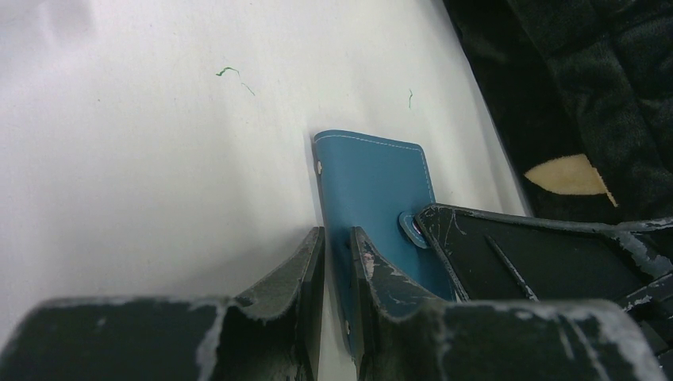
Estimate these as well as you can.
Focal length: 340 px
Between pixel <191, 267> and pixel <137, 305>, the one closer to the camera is pixel <137, 305>.
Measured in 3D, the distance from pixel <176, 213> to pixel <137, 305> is 3.7 inches.
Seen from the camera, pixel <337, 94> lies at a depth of 7.6 inches.
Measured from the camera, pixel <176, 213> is 4.7 inches away.
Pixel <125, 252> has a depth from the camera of 4.2 inches.
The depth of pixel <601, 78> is 9.9 inches.
